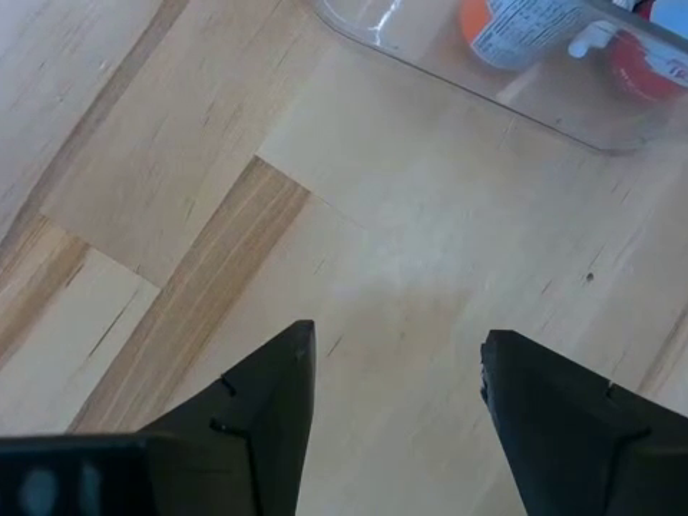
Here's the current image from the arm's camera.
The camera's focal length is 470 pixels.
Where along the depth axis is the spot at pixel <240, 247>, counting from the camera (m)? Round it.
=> 0.15 meters.
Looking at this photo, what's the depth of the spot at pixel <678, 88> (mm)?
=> 155 millimeters.
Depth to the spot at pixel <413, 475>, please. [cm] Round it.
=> 16 centimeters.
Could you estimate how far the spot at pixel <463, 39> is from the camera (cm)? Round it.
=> 16 centimeters.
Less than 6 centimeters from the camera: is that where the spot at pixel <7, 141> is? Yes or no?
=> No.
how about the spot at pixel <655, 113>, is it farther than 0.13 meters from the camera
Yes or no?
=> Yes.
